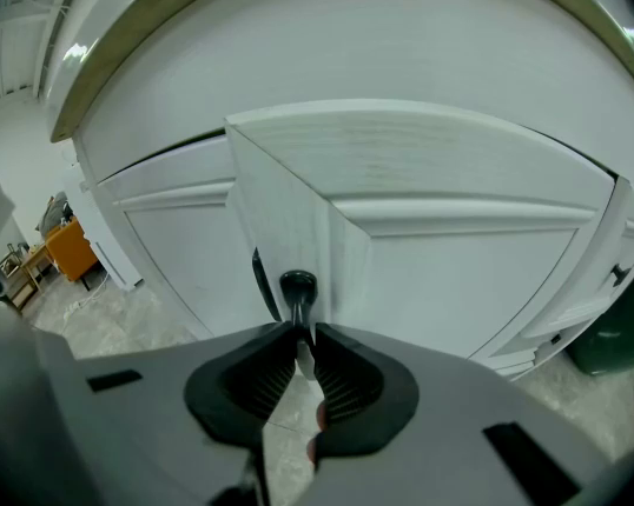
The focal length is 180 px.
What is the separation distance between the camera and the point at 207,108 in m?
0.077

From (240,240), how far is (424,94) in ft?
0.525

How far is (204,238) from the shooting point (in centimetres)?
15.5

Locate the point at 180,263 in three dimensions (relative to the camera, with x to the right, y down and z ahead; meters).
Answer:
(-0.177, 0.016, 0.196)

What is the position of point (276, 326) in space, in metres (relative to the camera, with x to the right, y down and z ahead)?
(-0.023, 0.043, 0.098)

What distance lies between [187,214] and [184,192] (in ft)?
0.079

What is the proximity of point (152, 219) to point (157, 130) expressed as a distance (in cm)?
11.2

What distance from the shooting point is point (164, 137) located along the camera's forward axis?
0.091 m

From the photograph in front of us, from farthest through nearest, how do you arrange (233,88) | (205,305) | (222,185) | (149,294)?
1. (149,294)
2. (205,305)
3. (222,185)
4. (233,88)

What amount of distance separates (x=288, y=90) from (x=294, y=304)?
11.7cm

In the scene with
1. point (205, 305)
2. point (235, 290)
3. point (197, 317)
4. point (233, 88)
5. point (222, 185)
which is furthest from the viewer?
point (197, 317)

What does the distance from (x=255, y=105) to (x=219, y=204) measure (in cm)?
7.9

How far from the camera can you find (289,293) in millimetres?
102

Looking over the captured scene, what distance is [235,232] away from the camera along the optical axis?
141mm

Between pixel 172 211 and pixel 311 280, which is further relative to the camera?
pixel 172 211

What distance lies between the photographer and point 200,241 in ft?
0.524

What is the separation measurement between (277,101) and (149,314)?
1.152m

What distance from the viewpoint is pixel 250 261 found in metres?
0.161

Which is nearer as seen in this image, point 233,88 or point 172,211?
point 233,88

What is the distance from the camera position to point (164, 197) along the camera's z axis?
0.130 meters

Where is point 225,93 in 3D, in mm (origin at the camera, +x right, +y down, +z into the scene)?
(-51, -90, 71)

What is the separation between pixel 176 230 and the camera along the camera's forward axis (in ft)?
0.516

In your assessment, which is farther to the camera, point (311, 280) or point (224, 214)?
point (224, 214)
